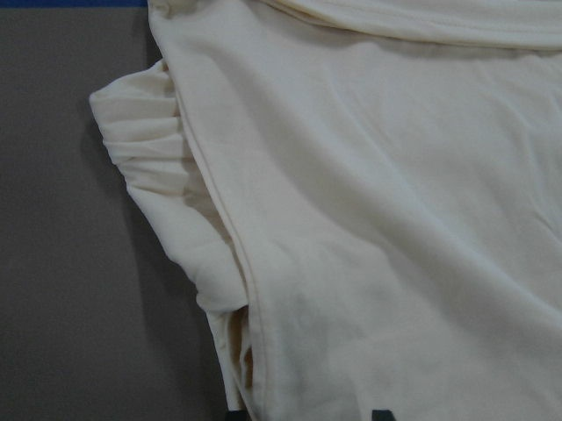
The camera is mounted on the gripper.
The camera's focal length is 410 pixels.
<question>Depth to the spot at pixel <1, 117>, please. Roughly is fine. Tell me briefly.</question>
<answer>Depth: 184 millimetres.</answer>
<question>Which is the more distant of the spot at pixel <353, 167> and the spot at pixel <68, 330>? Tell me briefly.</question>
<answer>That's the spot at pixel <353, 167>.</answer>
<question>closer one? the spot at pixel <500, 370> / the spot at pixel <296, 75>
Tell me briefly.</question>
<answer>The spot at pixel <500, 370> is nearer the lens.</answer>
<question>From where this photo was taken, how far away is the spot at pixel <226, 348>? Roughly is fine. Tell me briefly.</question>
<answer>The spot at pixel <226, 348> sits about 166 millimetres away.</answer>
